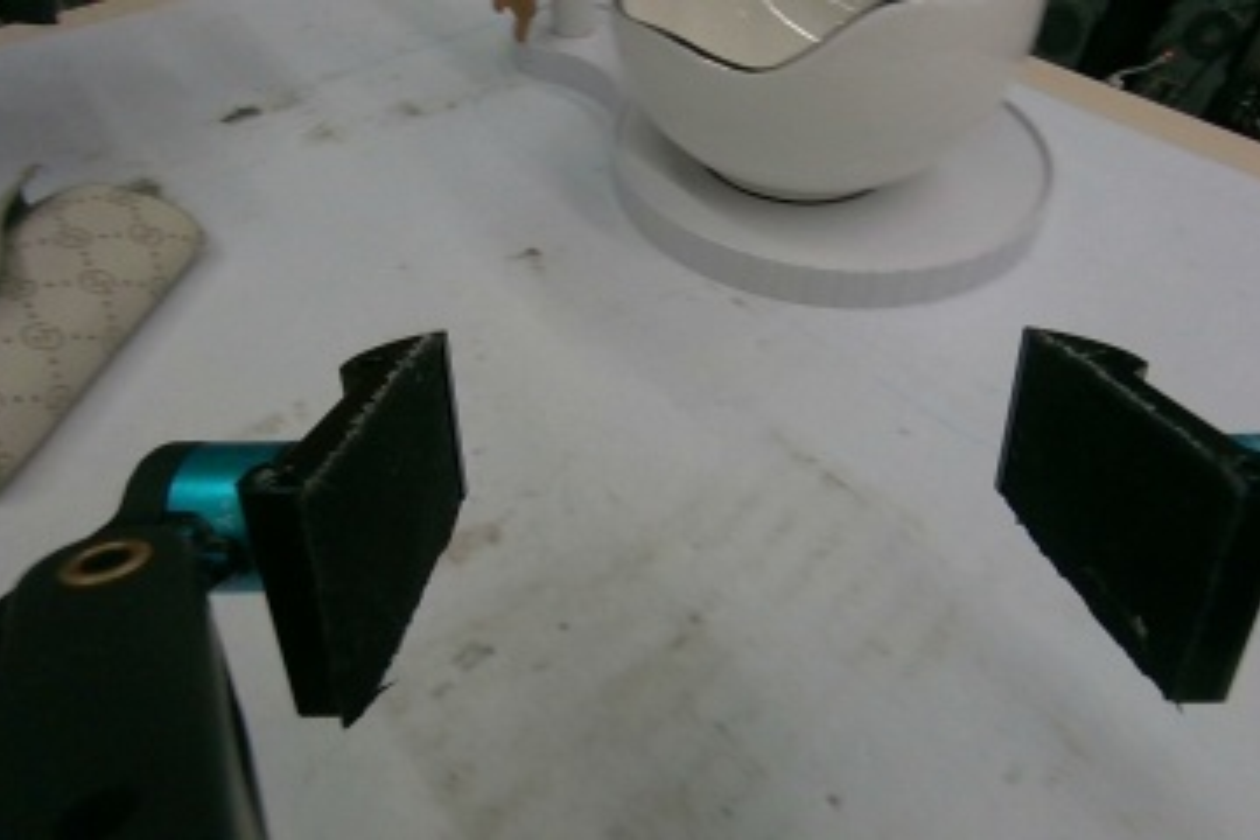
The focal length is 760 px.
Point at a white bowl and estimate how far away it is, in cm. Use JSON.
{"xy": [817, 96], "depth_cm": 20.7}
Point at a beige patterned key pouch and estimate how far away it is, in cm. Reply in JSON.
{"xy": [57, 271], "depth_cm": 21.9}
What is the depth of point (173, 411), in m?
0.214
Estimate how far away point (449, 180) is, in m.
0.292
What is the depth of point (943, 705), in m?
0.161
